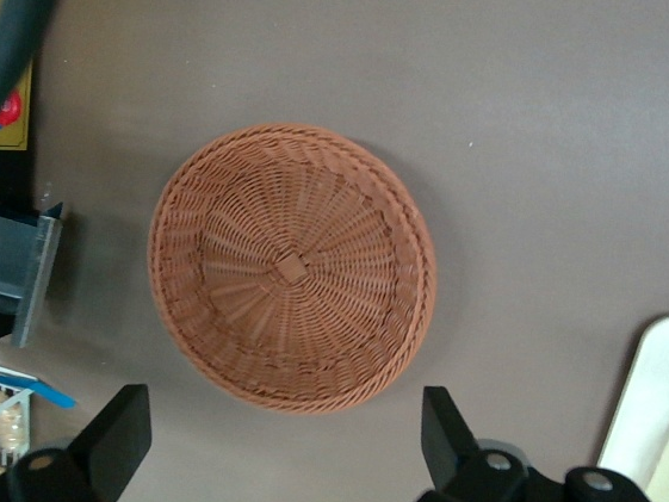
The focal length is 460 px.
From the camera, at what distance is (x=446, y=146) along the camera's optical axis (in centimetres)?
44.3

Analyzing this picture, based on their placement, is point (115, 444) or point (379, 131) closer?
point (115, 444)

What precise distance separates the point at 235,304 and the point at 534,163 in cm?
33.8

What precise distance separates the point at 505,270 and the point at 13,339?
1.704 feet

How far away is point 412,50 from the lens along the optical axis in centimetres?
43.0

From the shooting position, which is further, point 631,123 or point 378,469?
point 378,469

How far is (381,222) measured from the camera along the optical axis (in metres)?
0.455

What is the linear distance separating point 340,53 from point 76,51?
29.8 centimetres

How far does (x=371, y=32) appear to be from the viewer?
434 mm

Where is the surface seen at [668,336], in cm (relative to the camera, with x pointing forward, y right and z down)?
(43.5, 31.0, 8.0)

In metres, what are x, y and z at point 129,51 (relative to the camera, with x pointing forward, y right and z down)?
(0.488, -0.221, -0.215)

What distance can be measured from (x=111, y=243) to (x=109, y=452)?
0.480 m

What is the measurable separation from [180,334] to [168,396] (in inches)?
5.42

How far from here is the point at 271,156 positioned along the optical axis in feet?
1.490

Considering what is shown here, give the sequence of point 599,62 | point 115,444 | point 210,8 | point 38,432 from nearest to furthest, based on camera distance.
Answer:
point 115,444 → point 599,62 → point 210,8 → point 38,432

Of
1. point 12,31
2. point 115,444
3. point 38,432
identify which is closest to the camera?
point 12,31

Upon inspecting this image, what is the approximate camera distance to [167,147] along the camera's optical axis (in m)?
0.503

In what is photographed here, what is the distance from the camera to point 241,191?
1.585 ft

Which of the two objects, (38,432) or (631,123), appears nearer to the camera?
(631,123)

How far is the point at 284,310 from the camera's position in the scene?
0.501 m

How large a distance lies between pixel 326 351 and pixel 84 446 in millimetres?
396

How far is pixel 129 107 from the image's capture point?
0.502m

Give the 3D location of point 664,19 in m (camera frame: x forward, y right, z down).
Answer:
(0.385, 0.273, -0.191)
